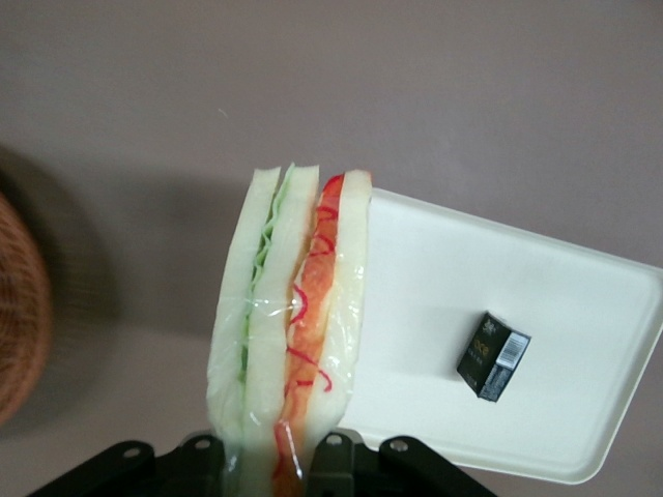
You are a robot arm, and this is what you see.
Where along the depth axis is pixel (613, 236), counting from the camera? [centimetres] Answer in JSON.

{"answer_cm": 41.9}

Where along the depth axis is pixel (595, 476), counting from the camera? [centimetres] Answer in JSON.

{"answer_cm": 47.4}

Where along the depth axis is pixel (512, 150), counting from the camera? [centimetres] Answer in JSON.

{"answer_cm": 39.1}

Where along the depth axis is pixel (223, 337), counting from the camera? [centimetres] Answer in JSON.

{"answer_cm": 12.0}

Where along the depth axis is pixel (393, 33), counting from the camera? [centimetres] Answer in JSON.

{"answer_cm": 36.1}

